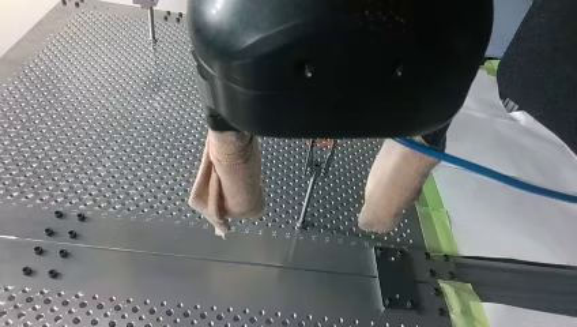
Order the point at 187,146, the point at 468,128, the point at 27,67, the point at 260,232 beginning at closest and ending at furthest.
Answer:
the point at 260,232, the point at 187,146, the point at 27,67, the point at 468,128

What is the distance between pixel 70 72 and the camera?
0.799 meters

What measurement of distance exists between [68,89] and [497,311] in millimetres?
799

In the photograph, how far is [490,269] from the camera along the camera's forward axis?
2.045 feet

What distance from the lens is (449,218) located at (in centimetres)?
68.3

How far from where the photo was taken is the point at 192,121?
75.6cm

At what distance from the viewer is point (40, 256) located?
520mm

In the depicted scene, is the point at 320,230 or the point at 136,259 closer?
the point at 136,259

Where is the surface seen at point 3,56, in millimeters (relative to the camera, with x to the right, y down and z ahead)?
(-564, -233, 802)

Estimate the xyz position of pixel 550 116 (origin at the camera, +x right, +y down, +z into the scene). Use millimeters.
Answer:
(592, -138, 956)

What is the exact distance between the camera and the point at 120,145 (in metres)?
0.682

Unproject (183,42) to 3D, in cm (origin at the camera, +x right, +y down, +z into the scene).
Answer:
(-25.2, -30.5, 94.9)

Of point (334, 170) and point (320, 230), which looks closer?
point (320, 230)

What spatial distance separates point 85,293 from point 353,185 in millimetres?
424

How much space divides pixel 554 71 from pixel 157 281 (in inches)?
36.86

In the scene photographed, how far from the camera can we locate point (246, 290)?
53.2cm

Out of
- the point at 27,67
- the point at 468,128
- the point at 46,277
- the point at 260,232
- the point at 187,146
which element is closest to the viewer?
the point at 46,277

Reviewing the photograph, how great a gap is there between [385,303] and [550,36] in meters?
0.762

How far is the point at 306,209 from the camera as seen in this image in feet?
1.964

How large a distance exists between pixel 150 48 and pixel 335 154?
485 millimetres

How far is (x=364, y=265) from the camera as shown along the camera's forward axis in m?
0.590

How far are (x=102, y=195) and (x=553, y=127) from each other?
0.952 meters

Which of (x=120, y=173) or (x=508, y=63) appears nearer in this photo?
(x=120, y=173)
